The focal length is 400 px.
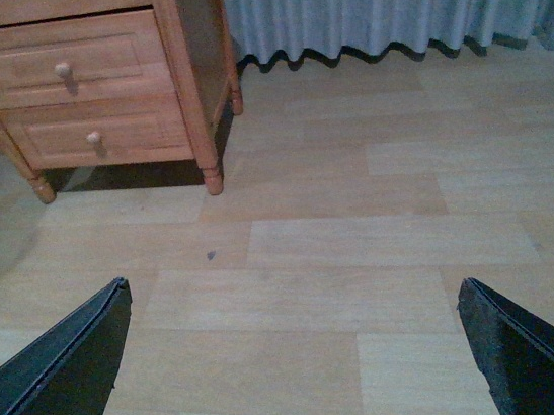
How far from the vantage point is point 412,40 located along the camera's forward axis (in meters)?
1.238

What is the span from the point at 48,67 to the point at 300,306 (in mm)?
625

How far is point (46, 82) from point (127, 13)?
0.220m

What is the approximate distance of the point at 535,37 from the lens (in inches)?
50.91

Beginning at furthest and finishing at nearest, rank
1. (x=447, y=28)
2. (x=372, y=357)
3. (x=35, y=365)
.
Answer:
(x=447, y=28) → (x=372, y=357) → (x=35, y=365)

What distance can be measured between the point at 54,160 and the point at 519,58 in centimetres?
132.4

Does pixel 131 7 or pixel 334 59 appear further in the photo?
pixel 334 59

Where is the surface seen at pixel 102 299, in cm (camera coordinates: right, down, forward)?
(-3.8, 2.0, 8.7)

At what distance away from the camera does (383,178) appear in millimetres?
915

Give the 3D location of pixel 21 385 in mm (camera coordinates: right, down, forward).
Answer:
(-42, 29, 64)

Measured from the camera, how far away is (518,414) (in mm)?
84

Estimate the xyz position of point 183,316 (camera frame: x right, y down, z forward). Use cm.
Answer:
(-16.3, 19.0, 69.9)

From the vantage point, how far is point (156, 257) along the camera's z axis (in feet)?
2.662

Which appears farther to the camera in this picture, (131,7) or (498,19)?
(498,19)

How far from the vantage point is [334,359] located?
2.005 feet

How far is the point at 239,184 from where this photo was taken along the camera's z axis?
958 mm

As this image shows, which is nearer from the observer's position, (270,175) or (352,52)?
(270,175)

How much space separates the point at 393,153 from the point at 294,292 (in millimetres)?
456

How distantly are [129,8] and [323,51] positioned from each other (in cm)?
75.8

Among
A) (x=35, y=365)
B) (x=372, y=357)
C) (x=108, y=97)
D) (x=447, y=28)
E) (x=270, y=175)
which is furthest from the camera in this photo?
(x=447, y=28)

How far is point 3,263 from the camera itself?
85.5 centimetres

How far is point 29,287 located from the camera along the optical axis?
79.0 cm

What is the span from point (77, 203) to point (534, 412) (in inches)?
41.67
